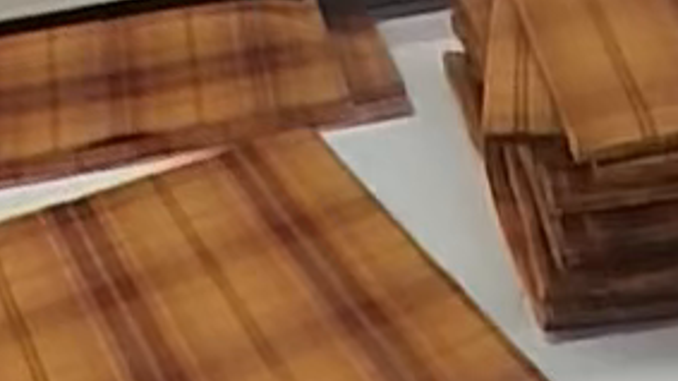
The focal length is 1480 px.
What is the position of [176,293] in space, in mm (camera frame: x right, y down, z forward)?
(-54, 34, 495)

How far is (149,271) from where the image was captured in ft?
1.660

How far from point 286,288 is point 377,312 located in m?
0.038

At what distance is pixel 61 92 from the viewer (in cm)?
61.9

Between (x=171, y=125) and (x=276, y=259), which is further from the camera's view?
(x=171, y=125)

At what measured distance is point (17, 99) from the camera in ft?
2.006

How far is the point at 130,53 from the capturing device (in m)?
0.641

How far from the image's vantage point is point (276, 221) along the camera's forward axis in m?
0.529

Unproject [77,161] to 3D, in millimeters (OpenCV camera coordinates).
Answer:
(-104, -11, 591)

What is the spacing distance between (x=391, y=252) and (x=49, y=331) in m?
0.116

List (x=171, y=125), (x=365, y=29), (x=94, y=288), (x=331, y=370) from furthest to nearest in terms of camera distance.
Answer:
(x=365, y=29) → (x=171, y=125) → (x=94, y=288) → (x=331, y=370)

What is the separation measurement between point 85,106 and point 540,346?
24.4cm

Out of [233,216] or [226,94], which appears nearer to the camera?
[233,216]

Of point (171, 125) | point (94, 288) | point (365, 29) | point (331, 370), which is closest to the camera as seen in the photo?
point (331, 370)

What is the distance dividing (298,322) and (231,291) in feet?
0.105

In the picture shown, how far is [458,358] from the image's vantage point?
1.477 feet

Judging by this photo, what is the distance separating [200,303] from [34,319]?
0.178 ft

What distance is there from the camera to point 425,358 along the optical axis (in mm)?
452

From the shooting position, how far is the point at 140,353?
0.470 m

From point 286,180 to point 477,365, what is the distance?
13.5 cm

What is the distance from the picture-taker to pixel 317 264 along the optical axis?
506 millimetres

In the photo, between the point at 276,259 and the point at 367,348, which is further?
the point at 276,259

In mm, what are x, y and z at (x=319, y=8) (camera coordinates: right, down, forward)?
(-9, -82, 663)
